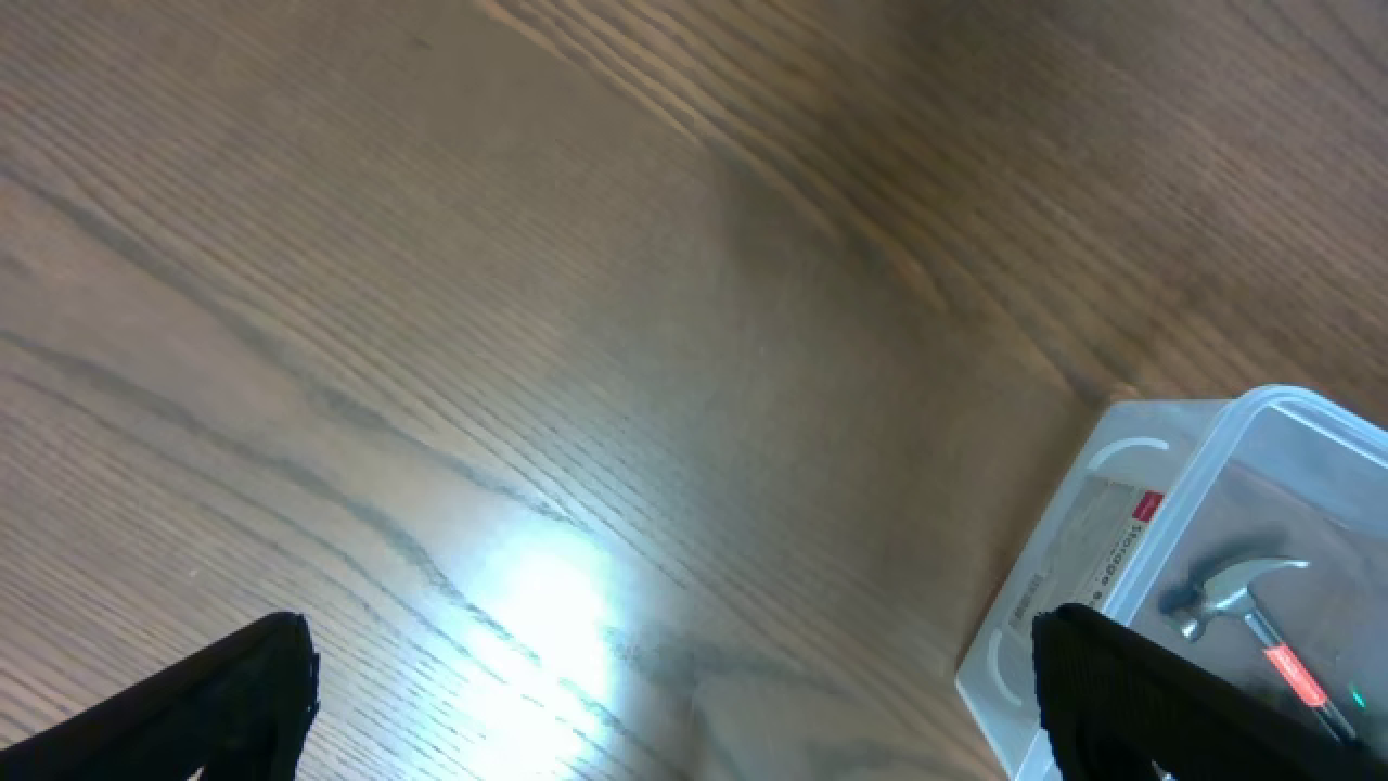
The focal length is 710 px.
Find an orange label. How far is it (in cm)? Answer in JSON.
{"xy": [1280, 654], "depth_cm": 33.5}
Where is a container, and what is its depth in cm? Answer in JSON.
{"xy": [1206, 484], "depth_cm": 24.4}
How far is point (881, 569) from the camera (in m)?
0.343
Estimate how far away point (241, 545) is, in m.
0.340
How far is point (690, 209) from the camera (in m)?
0.336
